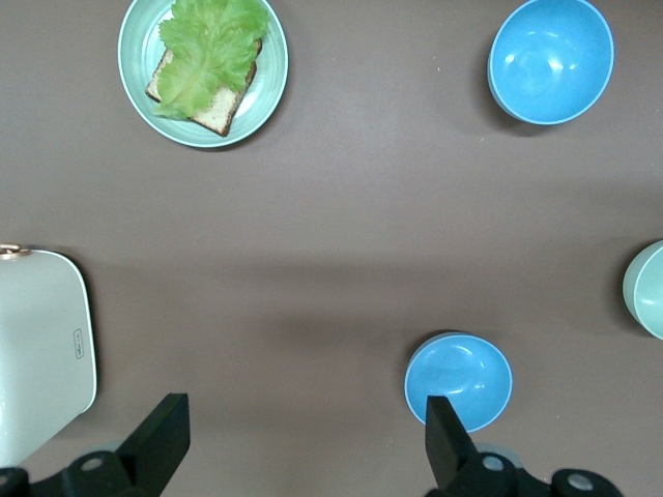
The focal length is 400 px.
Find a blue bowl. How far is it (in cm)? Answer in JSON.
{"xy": [551, 59], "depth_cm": 47.4}
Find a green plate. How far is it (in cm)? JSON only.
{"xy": [141, 47], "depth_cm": 48.1}
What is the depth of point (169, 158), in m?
0.513
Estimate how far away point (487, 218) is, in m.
0.518
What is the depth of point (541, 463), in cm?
57.5
